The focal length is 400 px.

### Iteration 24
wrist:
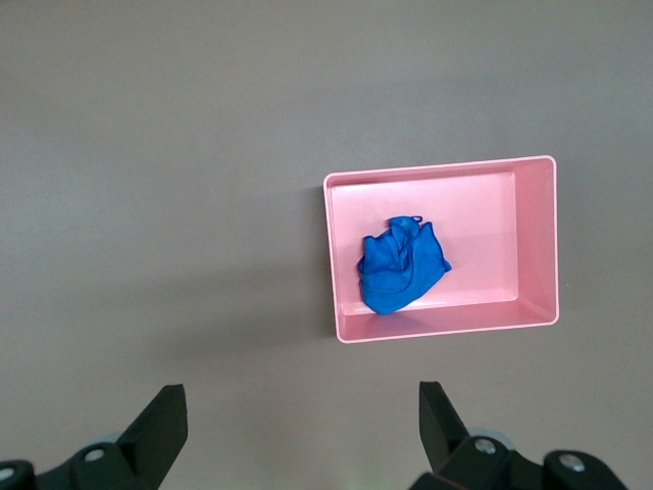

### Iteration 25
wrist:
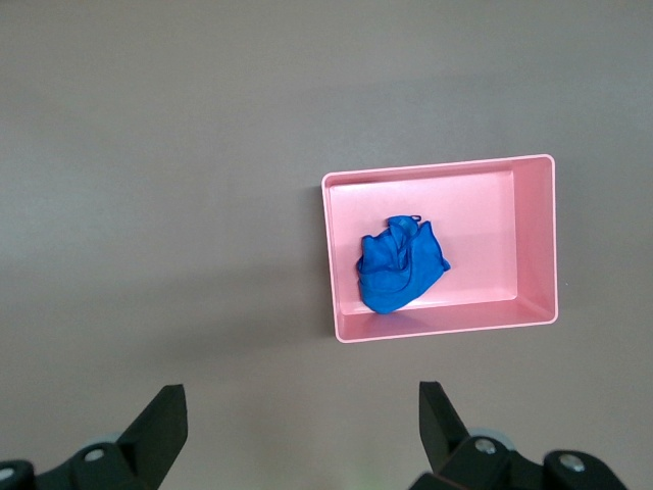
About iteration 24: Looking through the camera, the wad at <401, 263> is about 63 cm away.
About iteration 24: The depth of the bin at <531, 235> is 61 cm.
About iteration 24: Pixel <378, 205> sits 64 cm from the camera.
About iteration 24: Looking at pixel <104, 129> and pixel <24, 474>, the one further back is pixel <104, 129>.
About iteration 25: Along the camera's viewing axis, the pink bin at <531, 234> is 61 cm out.
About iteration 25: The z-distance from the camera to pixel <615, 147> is 63 cm.
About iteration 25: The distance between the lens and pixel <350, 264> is 65 cm.
